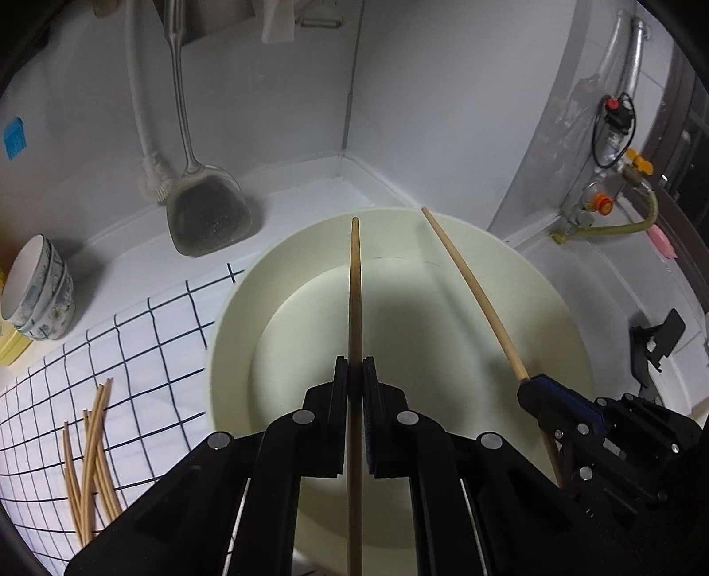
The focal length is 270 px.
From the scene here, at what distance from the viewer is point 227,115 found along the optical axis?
0.25m

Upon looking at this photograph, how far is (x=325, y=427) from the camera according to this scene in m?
0.08

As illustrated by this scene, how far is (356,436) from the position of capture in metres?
0.11

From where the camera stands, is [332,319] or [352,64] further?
[352,64]

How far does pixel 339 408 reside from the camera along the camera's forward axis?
0.09m

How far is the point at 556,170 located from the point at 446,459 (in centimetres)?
35.8

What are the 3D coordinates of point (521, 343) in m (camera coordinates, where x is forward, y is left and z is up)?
(0.234, -0.169, -0.047)

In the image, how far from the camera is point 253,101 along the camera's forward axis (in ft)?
0.84

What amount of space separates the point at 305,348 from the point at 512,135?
254 mm

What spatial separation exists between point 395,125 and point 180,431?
39.6 centimetres

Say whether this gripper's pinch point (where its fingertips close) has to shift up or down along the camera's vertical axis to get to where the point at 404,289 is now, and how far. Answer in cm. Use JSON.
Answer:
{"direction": "up", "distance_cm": 4.2}

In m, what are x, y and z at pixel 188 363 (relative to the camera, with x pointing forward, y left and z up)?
(0.209, 0.151, -0.061)

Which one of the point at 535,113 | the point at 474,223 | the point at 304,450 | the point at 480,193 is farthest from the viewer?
the point at 474,223

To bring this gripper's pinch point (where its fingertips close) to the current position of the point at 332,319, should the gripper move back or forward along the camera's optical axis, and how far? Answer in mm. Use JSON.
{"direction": "forward", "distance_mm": 100}

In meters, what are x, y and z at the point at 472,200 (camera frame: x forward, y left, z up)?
(0.249, -0.121, 0.099)

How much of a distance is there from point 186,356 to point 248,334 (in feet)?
0.27

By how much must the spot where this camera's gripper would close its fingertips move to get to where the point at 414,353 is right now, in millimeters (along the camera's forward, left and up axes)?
(90, -51, -13)

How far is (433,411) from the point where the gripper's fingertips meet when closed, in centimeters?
10.3

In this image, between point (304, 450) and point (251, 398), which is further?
point (251, 398)

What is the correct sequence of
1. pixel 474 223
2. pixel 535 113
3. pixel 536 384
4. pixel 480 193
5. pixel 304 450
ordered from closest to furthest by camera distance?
pixel 304 450, pixel 536 384, pixel 535 113, pixel 480 193, pixel 474 223

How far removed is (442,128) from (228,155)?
0.867 feet

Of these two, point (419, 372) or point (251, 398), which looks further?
point (419, 372)

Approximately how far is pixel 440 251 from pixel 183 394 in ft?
0.92

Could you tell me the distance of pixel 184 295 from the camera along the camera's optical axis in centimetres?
23.0

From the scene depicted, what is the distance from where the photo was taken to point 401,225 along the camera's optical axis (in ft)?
0.82

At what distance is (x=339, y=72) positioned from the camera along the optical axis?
0.28m

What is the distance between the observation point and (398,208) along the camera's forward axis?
24.0 cm
